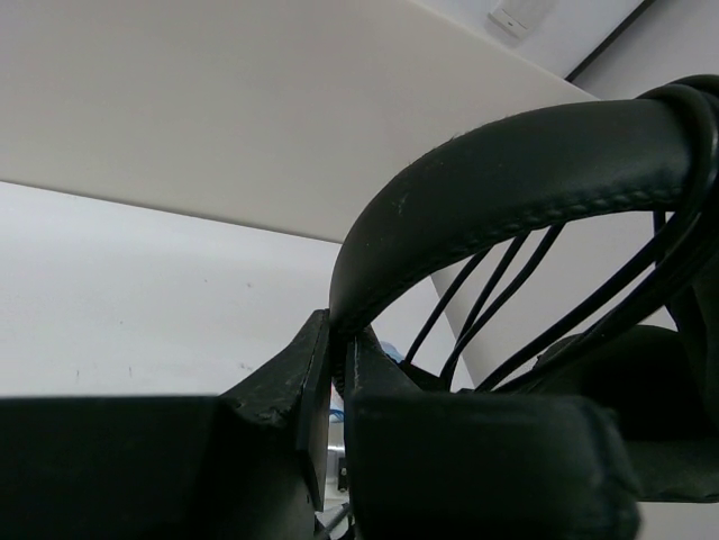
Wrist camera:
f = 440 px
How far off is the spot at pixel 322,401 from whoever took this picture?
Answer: 0.101 meters
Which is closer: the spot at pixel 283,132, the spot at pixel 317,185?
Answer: the spot at pixel 283,132
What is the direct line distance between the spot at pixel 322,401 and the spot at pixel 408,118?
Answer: 0.737 meters
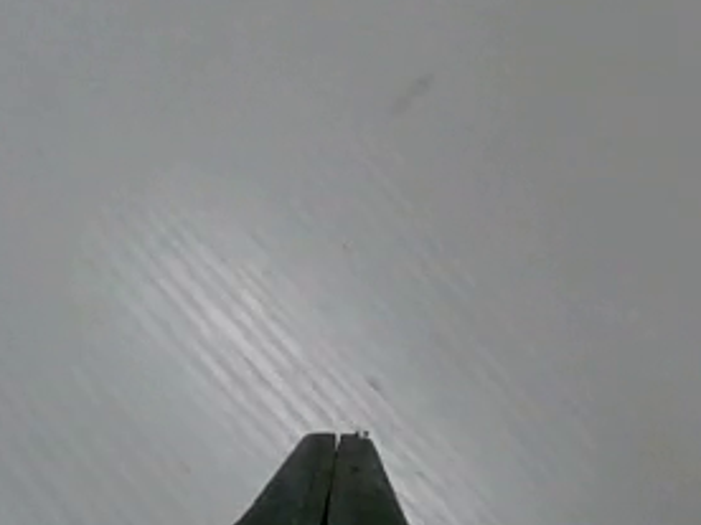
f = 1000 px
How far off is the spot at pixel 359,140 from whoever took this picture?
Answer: 0.288 meters
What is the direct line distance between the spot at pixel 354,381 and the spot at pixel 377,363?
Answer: 0.008 meters
